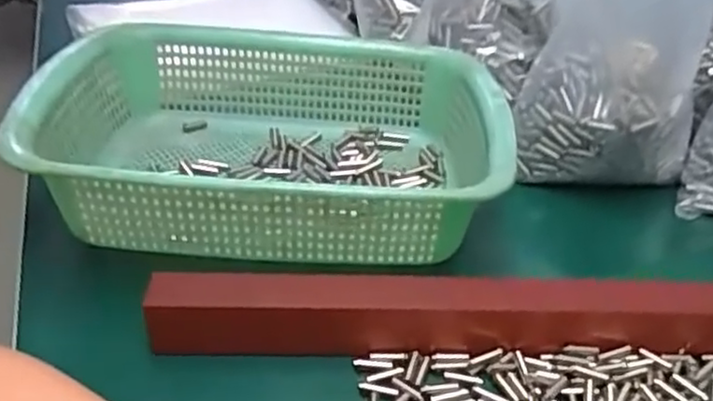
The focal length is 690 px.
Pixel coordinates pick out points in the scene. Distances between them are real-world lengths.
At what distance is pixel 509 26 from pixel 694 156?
179mm

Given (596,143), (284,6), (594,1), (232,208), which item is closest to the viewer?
(232,208)

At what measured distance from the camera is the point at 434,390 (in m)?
0.36

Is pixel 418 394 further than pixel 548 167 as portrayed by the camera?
No

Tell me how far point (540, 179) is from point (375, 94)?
151mm

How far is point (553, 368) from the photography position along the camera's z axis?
0.37 meters

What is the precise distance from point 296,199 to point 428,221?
77 mm

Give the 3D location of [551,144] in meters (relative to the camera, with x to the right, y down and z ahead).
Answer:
(0.145, -0.041, 0.504)

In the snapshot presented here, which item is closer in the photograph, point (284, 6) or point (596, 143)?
point (596, 143)

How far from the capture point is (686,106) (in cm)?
48.7

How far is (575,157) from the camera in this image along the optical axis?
0.50m

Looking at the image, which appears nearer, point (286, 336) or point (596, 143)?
point (286, 336)

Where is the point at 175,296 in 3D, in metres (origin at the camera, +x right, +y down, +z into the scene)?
(-0.094, 0.051, 0.363)

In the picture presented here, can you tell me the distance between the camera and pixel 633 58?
521 mm

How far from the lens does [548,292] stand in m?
0.37

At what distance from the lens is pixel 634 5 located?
0.54m

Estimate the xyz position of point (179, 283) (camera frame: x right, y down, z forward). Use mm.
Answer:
(-93, 45, 370)

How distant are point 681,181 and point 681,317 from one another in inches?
7.11

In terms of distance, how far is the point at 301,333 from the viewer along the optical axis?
37.5cm

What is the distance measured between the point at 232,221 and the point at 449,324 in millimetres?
137

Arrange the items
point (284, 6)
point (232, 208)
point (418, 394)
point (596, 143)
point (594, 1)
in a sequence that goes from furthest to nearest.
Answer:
point (284, 6), point (594, 1), point (596, 143), point (232, 208), point (418, 394)

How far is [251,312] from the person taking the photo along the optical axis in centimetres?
36.4
